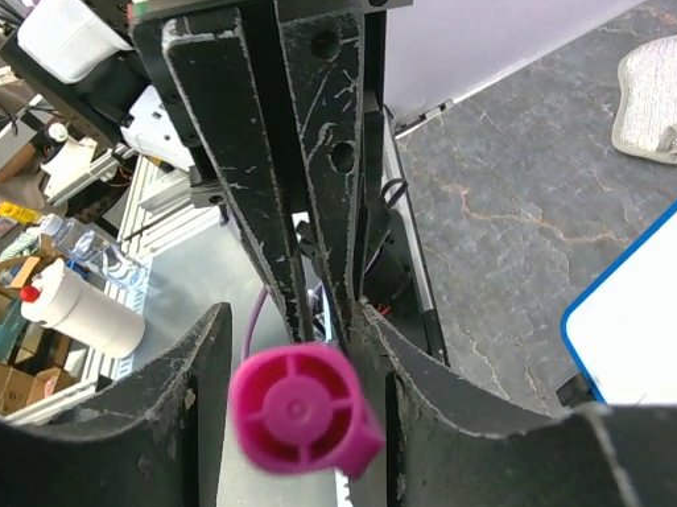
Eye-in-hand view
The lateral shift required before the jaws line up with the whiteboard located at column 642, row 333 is 23.9 cm to the right.
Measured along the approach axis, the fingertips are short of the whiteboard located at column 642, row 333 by 9.5 cm.
